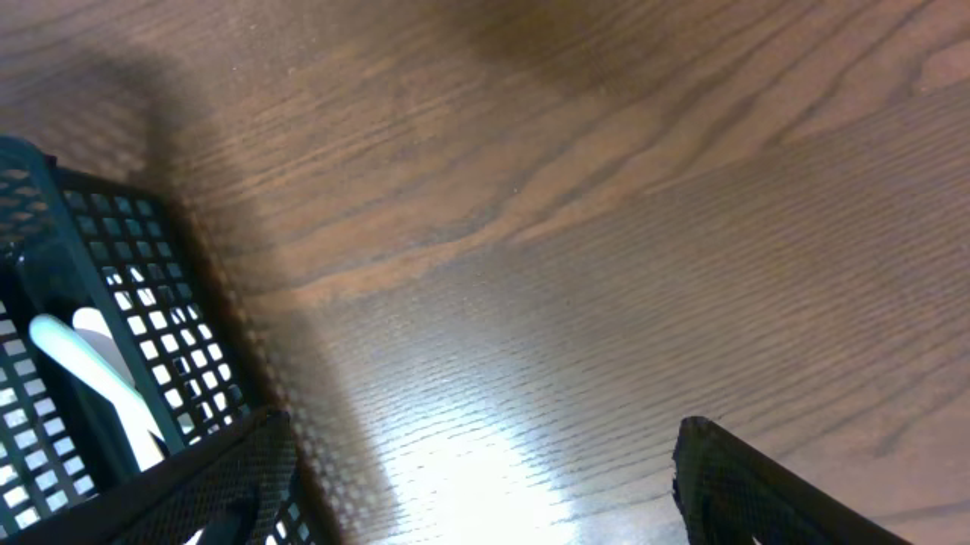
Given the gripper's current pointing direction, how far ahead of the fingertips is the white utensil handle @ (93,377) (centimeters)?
15.0
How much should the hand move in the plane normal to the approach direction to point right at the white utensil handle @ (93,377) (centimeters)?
left by 21.8, down by 9.7
